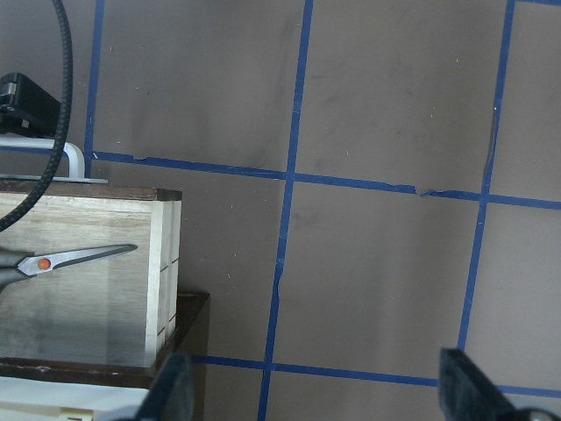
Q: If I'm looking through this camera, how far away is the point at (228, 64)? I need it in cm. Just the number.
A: 47.9
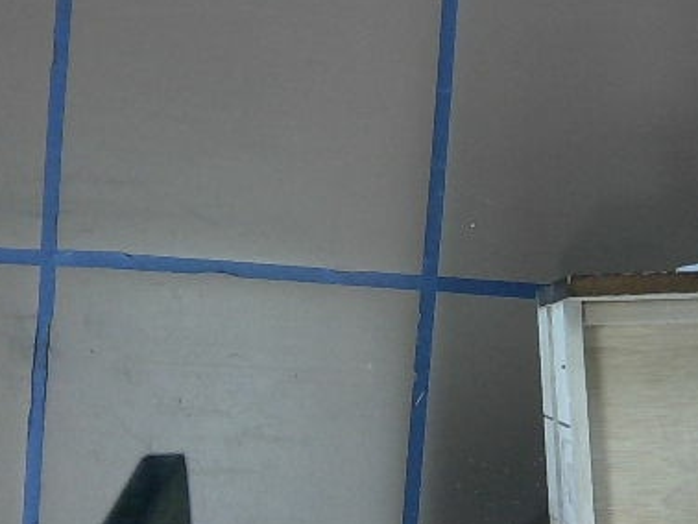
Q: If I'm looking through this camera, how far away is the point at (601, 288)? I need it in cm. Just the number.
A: 36.4
